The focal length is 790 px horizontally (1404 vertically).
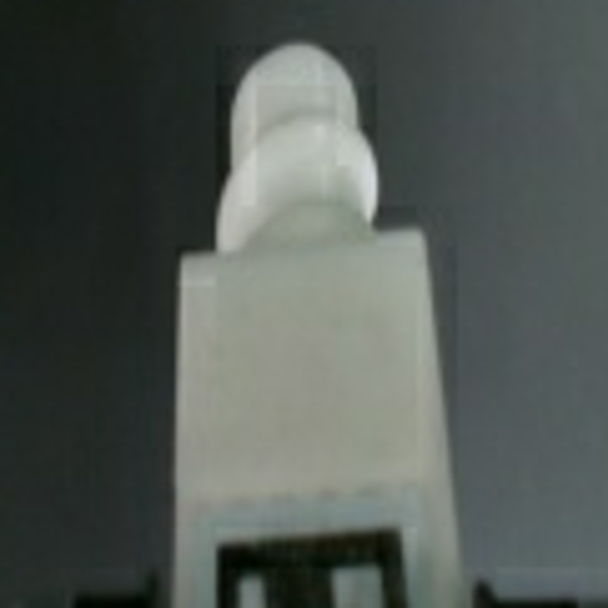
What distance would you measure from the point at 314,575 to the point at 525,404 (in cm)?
10.0

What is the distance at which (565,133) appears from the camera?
0.536ft

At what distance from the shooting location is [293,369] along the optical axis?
0.285 ft

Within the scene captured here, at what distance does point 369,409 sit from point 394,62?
80 millimetres

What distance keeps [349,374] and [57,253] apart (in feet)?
0.29

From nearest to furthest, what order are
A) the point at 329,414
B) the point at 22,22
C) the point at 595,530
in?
the point at 329,414 → the point at 22,22 → the point at 595,530

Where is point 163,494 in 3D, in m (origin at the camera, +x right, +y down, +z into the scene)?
(-0.029, 0.022, 0.165)

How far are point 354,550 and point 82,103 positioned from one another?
0.307 ft

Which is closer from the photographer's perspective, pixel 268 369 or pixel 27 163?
pixel 268 369

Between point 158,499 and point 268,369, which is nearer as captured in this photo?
point 268,369

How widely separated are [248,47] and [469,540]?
7.6cm

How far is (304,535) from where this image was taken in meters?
0.08

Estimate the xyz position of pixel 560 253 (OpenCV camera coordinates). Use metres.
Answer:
(0.053, -0.006, 0.167)

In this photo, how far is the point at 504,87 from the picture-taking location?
0.16 m

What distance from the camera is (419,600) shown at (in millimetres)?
81

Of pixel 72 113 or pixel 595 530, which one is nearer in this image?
pixel 72 113

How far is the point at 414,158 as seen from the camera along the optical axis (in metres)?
0.16

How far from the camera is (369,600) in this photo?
0.264 feet

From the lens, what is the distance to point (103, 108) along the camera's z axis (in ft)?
0.50

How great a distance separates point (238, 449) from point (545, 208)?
0.328 feet

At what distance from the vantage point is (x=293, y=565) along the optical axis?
0.08m

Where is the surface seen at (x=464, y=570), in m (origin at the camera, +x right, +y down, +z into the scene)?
(0.034, 0.032, 0.175)

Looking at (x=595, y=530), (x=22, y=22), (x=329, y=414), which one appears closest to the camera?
(x=329, y=414)
